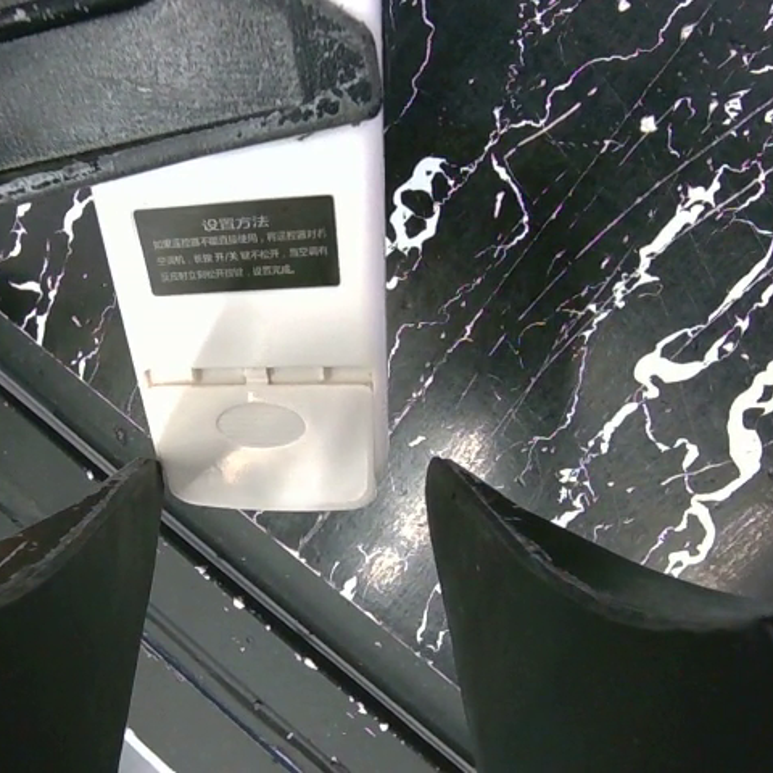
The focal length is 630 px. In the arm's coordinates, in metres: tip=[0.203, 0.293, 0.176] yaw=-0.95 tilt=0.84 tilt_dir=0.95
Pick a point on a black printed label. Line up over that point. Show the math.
Black printed label: pixel (248, 245)
Where the gripper would land: (296, 475)
Error right in the picture ≈ 0.004 m
Error up in the picture ≈ 0.049 m
Picture right, in the arm's axes = (cos(yaw), sin(yaw)) = (cos(-0.95), sin(-0.95)) = (0.582, -0.813)
Picture up, in the arm's axes = (-sin(yaw), cos(yaw)) = (0.813, 0.582)
Move = error right × picture right + error up × picture up = 0.004 × (0.582, -0.813) + 0.049 × (0.813, 0.582) = (0.042, 0.025) m
New position = tip + move = (0.203, 0.293) + (0.042, 0.025) = (0.245, 0.318) m
Length of the move = √(0.042² + 0.025²) = 0.049 m
Lined up to begin with (within 0.02 m)? 0.049 ≥ 0.02, so no
